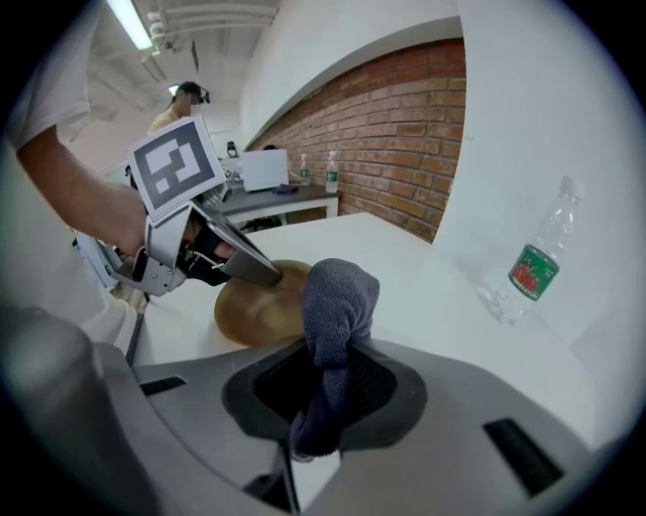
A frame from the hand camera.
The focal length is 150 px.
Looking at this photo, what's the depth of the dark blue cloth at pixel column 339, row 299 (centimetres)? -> Roughly 9.9 centimetres.
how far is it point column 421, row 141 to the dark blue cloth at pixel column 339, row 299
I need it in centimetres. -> Somewhere around 62.0 centimetres.
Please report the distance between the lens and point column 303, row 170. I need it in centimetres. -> Point column 303, row 170 sits about 102.3 centimetres away.
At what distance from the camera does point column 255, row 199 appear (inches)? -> 28.9 inches or so.
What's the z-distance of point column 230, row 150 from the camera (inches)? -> 118.4 inches.
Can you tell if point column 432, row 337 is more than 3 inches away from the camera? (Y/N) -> Y
